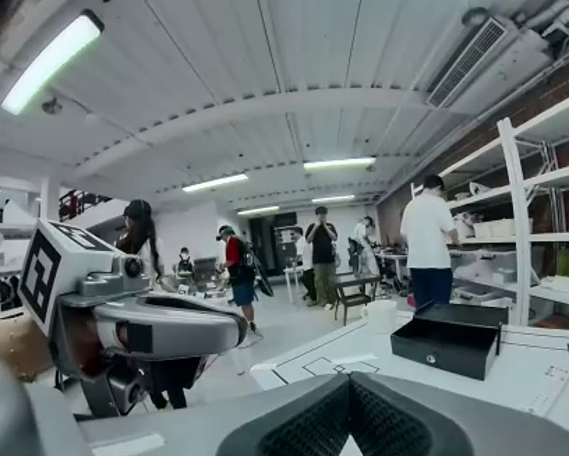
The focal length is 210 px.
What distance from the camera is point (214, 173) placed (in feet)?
14.962

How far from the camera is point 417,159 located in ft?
13.175

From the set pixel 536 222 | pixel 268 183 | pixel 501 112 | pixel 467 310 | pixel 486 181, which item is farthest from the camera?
pixel 268 183

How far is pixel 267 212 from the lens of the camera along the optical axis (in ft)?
19.673

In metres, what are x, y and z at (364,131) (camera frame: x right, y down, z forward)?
(1.239, -1.652, 3.261)

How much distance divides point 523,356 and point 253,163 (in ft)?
14.927

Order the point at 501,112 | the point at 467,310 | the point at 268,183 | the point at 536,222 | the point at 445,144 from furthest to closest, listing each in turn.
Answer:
the point at 268,183
the point at 445,144
the point at 501,112
the point at 536,222
the point at 467,310

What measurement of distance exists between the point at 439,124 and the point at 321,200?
3392 mm

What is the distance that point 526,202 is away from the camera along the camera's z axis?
3.087 feet

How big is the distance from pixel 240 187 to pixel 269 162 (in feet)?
4.548

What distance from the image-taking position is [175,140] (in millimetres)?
3129

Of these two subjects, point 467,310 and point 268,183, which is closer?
point 467,310

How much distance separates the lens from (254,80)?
2208 mm

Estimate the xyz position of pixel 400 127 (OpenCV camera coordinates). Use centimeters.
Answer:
(179.4, -174.8, 303.1)

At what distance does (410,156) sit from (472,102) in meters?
2.533

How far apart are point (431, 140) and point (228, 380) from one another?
4.852m

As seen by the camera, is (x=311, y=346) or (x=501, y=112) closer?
(x=311, y=346)

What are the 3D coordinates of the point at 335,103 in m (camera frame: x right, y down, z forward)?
(0.520, -1.487, 2.339)

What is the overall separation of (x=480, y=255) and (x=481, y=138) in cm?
179.2

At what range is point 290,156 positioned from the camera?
4.157 metres

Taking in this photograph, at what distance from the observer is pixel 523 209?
3.145 feet

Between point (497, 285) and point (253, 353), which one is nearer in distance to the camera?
point (497, 285)

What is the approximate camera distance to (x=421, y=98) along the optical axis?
84.59 inches
